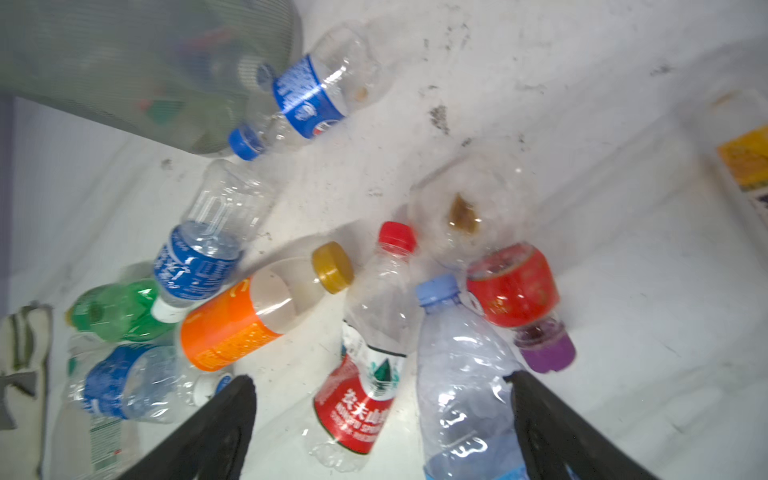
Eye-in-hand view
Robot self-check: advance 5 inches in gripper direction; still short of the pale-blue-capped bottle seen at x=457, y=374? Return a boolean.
false
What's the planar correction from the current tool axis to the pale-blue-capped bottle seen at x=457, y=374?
The alignment correction needed for the pale-blue-capped bottle seen at x=457, y=374 in the gripper's frame is 5.3 centimeters to the right and 6.9 centimeters down.
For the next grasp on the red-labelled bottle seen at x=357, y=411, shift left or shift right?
For alignment with the red-labelled bottle seen at x=357, y=411, the direction of travel is left.
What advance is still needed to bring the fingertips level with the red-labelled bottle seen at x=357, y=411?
To be level with the red-labelled bottle seen at x=357, y=411, the gripper must still advance 4.6 centimeters.
